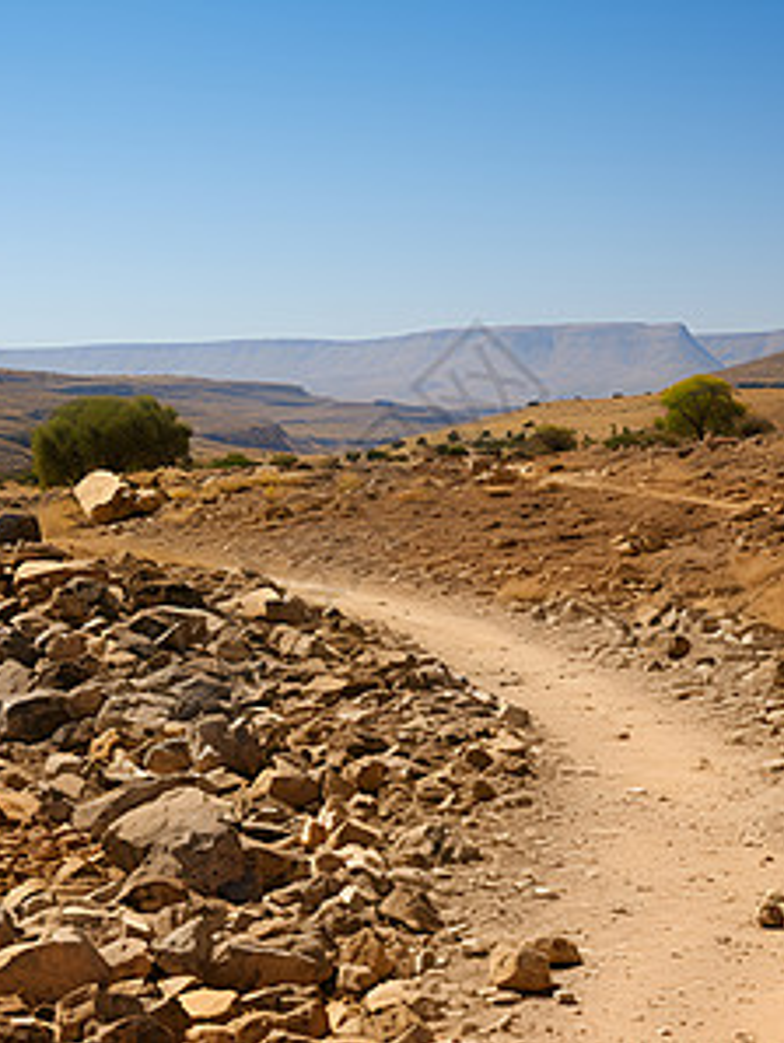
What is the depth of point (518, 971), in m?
5.809
